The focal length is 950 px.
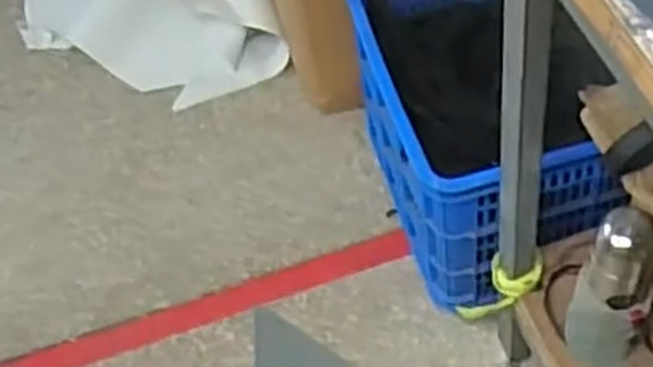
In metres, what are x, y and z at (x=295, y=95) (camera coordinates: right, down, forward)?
(-0.050, -0.145, 1.574)

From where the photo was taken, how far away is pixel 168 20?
1643mm

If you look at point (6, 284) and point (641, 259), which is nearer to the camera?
point (641, 259)

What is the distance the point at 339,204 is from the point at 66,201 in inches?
16.99

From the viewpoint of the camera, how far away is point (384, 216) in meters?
1.43

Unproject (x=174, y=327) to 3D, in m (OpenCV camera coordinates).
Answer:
(-0.215, 0.206, 1.364)

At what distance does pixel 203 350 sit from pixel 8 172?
479mm

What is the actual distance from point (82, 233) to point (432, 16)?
2.061 ft

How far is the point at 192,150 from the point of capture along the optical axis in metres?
1.55

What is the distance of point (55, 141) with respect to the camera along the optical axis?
1.58 meters

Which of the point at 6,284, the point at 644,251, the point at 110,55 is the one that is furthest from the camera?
the point at 110,55

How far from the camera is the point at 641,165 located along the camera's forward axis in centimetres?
85.6

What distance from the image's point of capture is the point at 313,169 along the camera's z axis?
1501 mm

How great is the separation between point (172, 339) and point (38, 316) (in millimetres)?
217

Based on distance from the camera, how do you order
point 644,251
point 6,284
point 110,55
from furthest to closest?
point 110,55
point 6,284
point 644,251

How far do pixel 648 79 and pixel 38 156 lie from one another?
1.19 metres

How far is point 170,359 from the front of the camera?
52.09 inches

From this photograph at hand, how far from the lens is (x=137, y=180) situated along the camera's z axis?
5.017 feet

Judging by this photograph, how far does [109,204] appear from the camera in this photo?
1.51 metres

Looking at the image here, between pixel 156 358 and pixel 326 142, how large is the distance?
0.43 m

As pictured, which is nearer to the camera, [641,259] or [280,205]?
[641,259]

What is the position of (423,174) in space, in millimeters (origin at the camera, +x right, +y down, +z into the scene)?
(113, -10, 1097)
